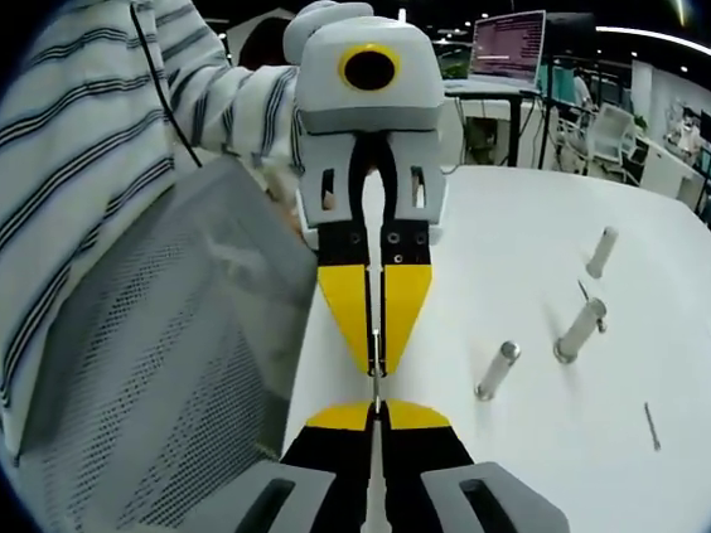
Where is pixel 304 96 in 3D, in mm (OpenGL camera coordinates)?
(-27, 86, -114)

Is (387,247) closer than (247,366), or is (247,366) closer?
(387,247)

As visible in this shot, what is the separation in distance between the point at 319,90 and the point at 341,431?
0.486ft

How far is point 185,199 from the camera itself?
8.07 inches

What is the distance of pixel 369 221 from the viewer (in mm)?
373

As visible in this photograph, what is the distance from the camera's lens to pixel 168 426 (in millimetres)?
132

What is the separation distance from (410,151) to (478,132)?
231.6 centimetres

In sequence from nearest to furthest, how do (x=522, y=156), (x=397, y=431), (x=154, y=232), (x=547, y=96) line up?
1. (x=397, y=431)
2. (x=154, y=232)
3. (x=547, y=96)
4. (x=522, y=156)

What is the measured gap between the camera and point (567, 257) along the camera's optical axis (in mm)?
261

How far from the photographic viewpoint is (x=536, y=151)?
1543 mm

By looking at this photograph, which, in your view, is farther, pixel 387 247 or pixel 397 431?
pixel 387 247

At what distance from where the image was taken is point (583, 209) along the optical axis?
0.339 m

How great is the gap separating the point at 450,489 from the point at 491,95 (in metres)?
0.638

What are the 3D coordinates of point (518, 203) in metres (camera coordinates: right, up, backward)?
(0.262, 0.107, -0.368)

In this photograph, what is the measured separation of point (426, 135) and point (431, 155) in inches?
0.58

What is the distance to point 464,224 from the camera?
33.7 cm

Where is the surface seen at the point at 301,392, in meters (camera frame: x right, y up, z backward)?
(-0.045, -0.102, -0.197)

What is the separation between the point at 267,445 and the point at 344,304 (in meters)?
0.180

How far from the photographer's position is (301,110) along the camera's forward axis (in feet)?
0.402

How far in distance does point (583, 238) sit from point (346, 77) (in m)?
0.383

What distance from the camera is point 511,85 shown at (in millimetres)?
477

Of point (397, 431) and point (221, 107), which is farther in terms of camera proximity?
point (221, 107)

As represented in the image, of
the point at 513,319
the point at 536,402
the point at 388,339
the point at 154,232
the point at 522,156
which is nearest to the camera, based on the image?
the point at 388,339
